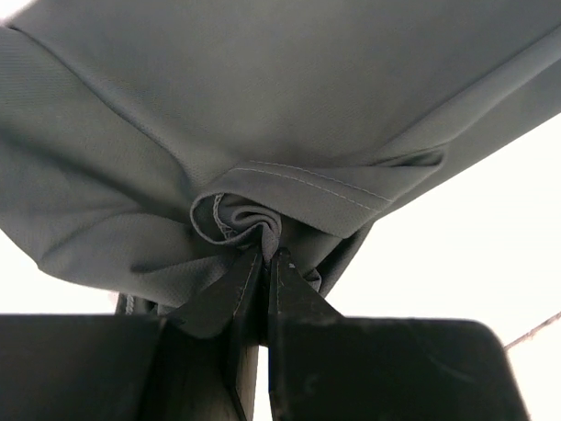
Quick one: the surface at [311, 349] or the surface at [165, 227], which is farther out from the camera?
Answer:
the surface at [165, 227]
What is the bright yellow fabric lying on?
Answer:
The fabric is dark grey rather than bright yellow, and it is over a white surface.
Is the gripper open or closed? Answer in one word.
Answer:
Closed
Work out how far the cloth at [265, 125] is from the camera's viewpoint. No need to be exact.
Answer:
17 cm
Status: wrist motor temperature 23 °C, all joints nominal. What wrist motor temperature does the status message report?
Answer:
23 °C
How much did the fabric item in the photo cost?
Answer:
The photo can't show what the fabric cost.
